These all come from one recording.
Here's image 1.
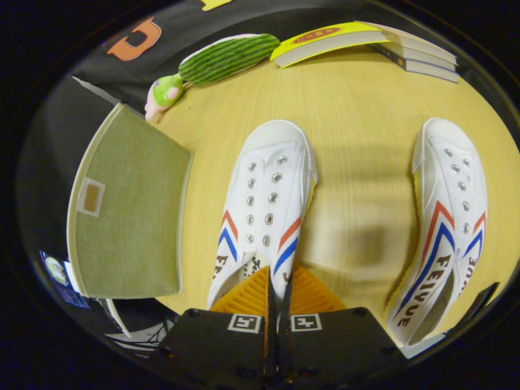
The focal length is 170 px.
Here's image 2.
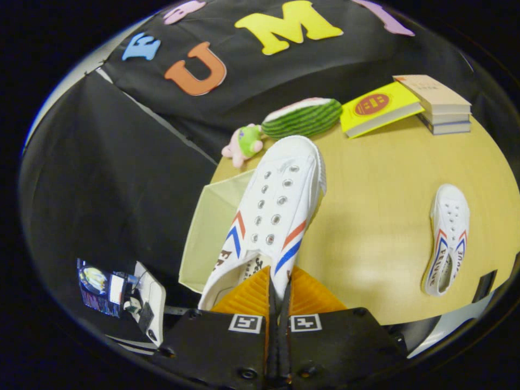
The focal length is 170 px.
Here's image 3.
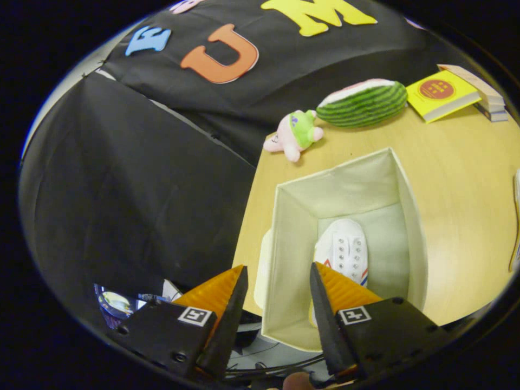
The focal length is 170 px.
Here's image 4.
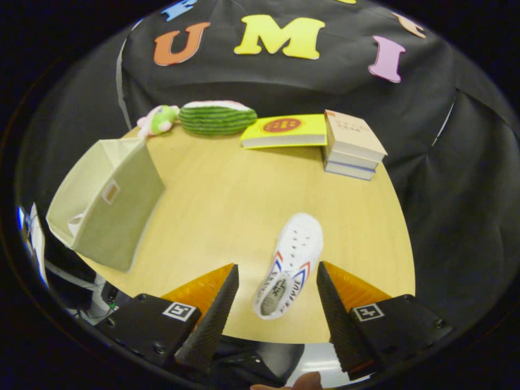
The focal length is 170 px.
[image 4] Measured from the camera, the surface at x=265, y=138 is 20.2 inches away.
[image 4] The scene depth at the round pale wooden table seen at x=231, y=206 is 15.8 inches.
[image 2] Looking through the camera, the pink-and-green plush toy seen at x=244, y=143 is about 25.9 inches away.
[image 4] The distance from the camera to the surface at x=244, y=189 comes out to 17.5 inches.
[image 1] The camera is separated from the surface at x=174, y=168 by 10.3 inches.
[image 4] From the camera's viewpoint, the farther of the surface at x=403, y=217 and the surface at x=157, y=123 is the surface at x=157, y=123.
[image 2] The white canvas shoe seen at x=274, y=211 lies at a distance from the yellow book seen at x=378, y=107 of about 19.8 inches.
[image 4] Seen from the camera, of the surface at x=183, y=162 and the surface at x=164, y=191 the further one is the surface at x=183, y=162.
